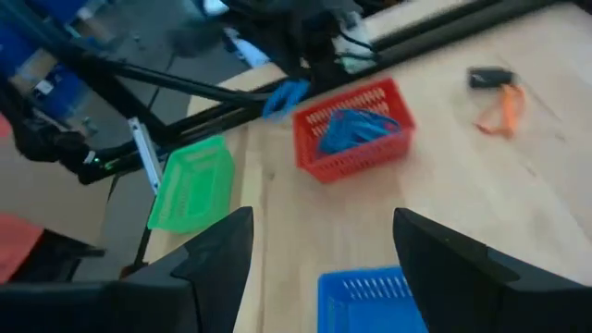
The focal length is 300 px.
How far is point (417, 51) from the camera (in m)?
0.492
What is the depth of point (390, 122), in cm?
40.2
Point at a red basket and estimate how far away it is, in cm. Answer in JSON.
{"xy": [376, 97], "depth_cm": 43.6}
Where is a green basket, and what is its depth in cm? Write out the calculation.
Position in the image: (191, 203)
Edges: (186, 232), (197, 142)
Apparent size = √((197 - 186)² + (232 - 142)²) = 91 px
Actual size ≈ 15.3 cm
Depth = focal length × actual size / apparent size = 300 × 15.3 / 91 = 50.4 cm
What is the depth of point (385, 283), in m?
0.280
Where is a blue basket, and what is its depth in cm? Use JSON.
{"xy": [366, 303], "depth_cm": 30.7}
